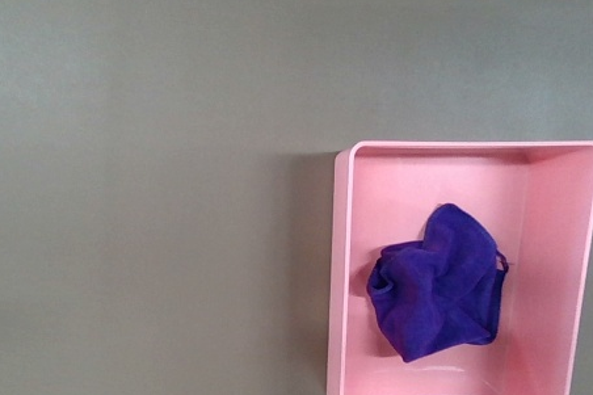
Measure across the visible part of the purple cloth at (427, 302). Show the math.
True size ≈ 15.3 cm
Opposite edges: (385, 334), (496, 251)
Size in pixels = √((496 - 385)² + (334 - 251)²) = 139 px
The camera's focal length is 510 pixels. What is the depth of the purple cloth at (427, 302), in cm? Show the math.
Depth = focal length × true size / size in pixels = 510 × 15.3 / 139 = 56.1 cm
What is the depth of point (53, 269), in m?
0.576
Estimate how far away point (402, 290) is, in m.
0.565
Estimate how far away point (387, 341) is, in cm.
61.1
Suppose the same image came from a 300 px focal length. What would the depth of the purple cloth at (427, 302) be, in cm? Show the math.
Depth = focal length × true size / size in pixels = 300 × 15.3 / 139 = 33.0 cm
